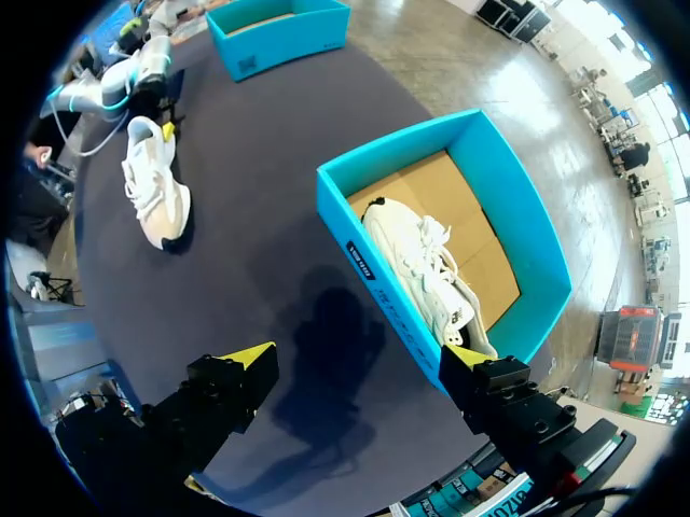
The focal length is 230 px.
Operator: The spot at (356, 119) is how far from the camera in meters? Digits only.
Robot: 0.380
Operator: What's the distance to the spot at (321, 212) from the camera position in meters? Digits only.
Robot: 0.330
Operator: At what distance from the camera does the spot at (377, 444) appear in meters? Digits only.
Robot: 0.339
Operator: Is it more than 0.76 m from the camera to the spot at (302, 277)? Write 1 for yes and 0 for no.
Robot: 0
Operator: Please report the distance between the lens and the spot at (220, 194). Answer in meters. Digits only.
Robot: 0.327
Operator: Depth of the spot at (308, 452) from the viewer in meters? Digits only.
Robot: 0.316
Operator: Given 0.1 m, is the spot at (426, 267) nearer the camera than that? Write 1 for yes and 0 for no.
Robot: 0
